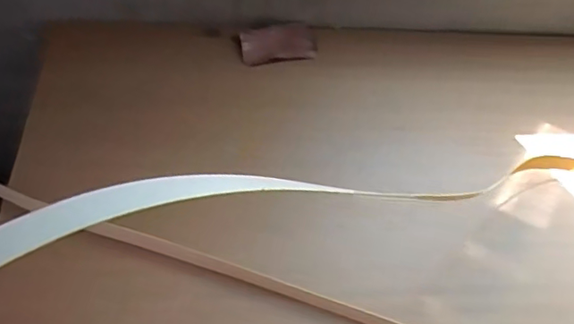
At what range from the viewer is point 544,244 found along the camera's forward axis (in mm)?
699

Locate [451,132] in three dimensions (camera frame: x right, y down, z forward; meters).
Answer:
(0.246, -0.045, 0.811)

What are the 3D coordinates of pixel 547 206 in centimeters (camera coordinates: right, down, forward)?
(34.4, 5.8, 71.9)

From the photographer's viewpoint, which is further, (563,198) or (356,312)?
(563,198)

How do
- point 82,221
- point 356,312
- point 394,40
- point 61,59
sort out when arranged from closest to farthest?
point 82,221 → point 356,312 → point 61,59 → point 394,40

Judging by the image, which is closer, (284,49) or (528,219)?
(528,219)

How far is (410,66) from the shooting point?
0.88 m

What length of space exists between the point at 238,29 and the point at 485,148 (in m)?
0.42

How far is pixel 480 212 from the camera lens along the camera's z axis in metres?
0.71

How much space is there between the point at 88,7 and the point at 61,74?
0.425 ft

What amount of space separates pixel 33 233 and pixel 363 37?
0.69 metres

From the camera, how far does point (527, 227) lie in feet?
2.32

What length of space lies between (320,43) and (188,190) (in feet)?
1.89

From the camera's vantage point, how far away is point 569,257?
0.69 m

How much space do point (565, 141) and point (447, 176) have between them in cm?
18.2

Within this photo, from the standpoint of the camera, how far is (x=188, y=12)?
0.85 meters

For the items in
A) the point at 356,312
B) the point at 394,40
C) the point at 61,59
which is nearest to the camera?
the point at 356,312

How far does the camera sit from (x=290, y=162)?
2.775 feet

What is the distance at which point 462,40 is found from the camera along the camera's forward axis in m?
0.92

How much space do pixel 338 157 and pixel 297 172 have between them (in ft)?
0.22

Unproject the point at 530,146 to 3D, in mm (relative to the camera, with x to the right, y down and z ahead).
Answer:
(346, -22, 773)

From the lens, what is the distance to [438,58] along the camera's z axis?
2.947 feet

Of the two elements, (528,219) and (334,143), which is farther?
(334,143)
